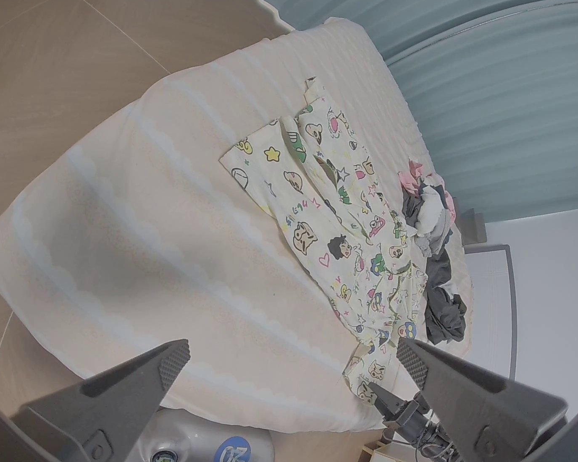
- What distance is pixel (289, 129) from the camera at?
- 298 mm
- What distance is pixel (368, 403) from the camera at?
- 346 mm
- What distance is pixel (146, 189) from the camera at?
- 179 mm
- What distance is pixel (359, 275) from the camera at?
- 385 mm
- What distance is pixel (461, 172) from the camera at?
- 1459 mm
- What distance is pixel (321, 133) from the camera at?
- 372 mm
